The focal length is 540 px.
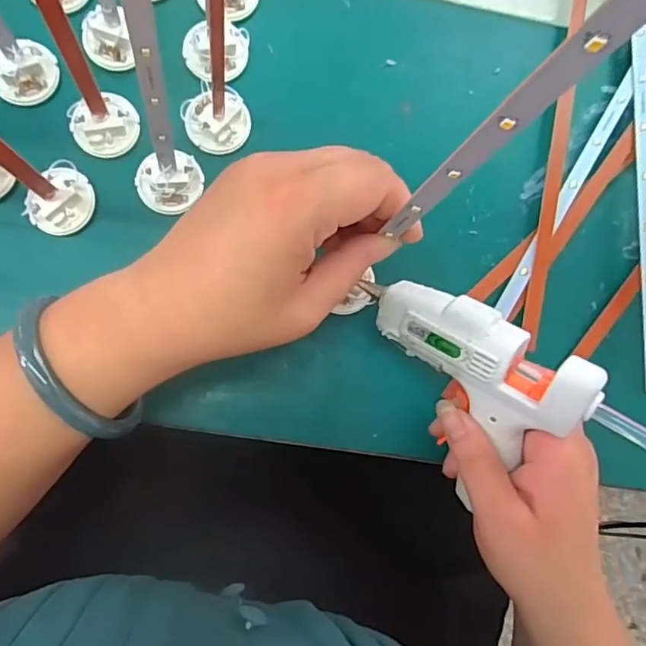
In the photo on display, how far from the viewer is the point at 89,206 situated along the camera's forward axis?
1.008ft

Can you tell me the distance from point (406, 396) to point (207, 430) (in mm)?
121

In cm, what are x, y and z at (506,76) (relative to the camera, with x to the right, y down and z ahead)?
(11.8, -15.9, 37.1)

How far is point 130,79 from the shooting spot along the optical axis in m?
0.333

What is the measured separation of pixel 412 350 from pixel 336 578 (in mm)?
206

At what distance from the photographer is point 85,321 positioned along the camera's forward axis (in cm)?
21.1

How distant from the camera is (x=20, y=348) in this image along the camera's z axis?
0.207 metres

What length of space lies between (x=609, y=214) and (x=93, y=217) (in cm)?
32.9

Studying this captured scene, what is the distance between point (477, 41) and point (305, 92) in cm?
12.0

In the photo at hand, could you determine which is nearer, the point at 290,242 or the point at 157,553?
the point at 290,242

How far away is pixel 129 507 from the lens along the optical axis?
375 mm

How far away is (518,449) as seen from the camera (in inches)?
11.07

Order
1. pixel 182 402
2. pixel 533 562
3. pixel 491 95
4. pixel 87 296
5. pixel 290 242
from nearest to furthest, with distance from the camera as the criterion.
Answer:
pixel 290 242
pixel 87 296
pixel 533 562
pixel 182 402
pixel 491 95

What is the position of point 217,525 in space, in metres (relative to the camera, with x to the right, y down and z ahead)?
(-0.082, 0.156, 0.395)

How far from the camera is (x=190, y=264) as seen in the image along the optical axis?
209 mm

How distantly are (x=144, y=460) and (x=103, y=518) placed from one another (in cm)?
4.9

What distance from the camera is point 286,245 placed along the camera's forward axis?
0.654ft

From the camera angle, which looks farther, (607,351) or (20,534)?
(607,351)

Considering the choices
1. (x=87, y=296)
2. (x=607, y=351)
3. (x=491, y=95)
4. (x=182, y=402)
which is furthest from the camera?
(x=607, y=351)

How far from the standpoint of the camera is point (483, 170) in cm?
36.1

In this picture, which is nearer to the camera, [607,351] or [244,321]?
[244,321]

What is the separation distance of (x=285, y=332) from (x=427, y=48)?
0.240 meters

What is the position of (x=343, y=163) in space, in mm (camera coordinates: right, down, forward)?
(7, -60, 210)
